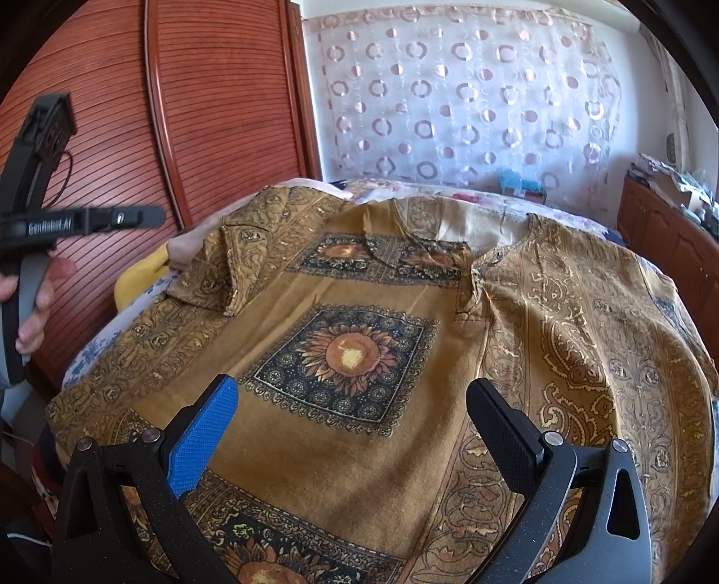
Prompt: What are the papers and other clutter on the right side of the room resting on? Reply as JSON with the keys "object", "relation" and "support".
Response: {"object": "papers and clutter", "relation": "on", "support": "wooden cabinet"}

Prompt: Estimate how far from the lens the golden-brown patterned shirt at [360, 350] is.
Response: About 18.2 centimeters.

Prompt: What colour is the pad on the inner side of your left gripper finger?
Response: The pad on my left gripper finger is blue.

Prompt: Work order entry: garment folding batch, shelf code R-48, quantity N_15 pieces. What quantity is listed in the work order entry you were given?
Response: The listed quantity is N_15 pieces.

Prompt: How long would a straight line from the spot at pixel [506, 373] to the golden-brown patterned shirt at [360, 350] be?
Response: About 9.7 centimeters.

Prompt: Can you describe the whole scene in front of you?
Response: A golden-brown patterned shirt with sunflower designs is spread out on a bed in a bedroom. There are reddish-brown slatted wardrobe doors on the left, a pale curtain with a ring pattern at the back, and a wooden cabinet on the right. A hand at the left edge is holding another black gripper device.

